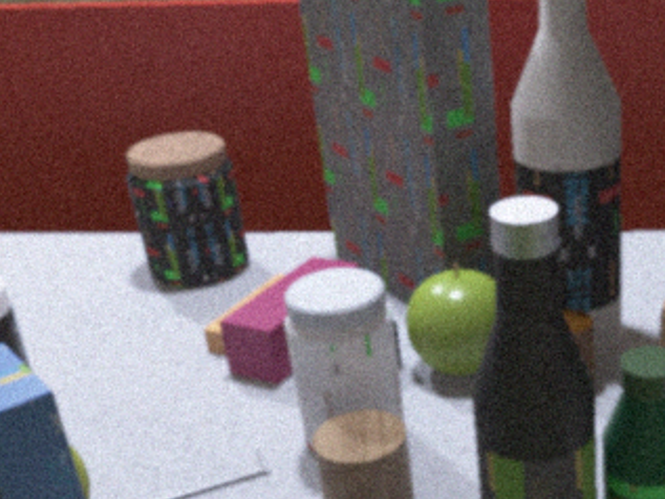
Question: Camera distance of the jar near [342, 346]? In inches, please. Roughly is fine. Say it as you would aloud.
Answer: Twenty-seven inches.

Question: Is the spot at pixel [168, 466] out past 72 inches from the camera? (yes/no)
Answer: No.

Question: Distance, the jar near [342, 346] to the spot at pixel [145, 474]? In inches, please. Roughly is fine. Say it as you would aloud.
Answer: Seven inches.

